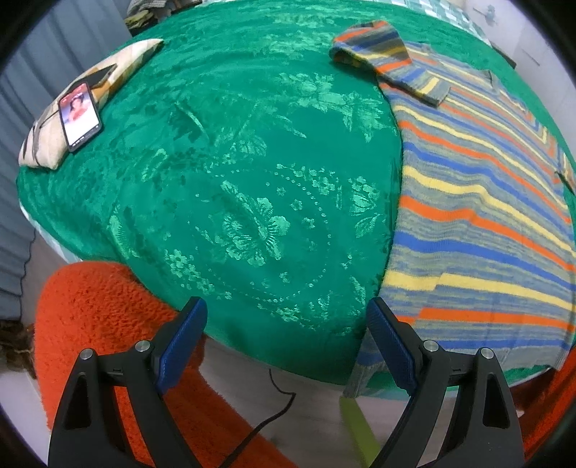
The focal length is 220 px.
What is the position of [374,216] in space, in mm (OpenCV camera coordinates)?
(61, -15, 143)

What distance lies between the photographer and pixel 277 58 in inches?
8.79

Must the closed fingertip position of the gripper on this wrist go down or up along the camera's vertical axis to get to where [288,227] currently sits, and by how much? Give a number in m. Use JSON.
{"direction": "up", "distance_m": 0.043}

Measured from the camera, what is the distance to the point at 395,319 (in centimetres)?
8.7

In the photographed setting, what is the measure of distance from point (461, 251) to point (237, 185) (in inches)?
6.81

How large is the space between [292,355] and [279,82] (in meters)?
0.259

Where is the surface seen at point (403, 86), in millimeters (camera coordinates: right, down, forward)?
(136, -176, 184)

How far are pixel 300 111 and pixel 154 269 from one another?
0.604ft

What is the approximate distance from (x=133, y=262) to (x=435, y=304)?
0.230m

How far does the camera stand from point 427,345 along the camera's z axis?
0.219 ft

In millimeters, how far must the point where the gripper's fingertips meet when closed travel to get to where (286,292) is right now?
8

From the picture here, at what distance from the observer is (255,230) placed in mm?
147

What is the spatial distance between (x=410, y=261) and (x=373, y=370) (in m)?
0.077

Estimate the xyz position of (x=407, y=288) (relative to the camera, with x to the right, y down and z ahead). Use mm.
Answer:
(77, 31, 122)

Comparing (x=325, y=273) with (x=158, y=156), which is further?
(x=158, y=156)

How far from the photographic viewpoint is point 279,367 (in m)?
0.143

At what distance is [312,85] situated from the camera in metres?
0.195

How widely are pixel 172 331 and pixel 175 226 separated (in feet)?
0.313

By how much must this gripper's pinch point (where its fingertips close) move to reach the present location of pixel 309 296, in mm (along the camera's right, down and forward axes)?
(16, 1, 6)

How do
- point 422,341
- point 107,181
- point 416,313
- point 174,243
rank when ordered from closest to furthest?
point 422,341 → point 416,313 → point 174,243 → point 107,181

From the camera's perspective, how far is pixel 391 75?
0.184m

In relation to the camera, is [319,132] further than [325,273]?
Yes

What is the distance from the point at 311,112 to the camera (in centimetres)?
17.8

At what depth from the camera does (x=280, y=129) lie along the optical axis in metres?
0.174

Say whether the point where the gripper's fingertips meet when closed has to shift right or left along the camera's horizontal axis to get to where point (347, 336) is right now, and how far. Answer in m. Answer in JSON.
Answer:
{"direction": "right", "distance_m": 0.040}

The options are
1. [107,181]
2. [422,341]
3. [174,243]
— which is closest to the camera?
[422,341]

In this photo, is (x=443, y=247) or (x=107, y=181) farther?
(x=107, y=181)
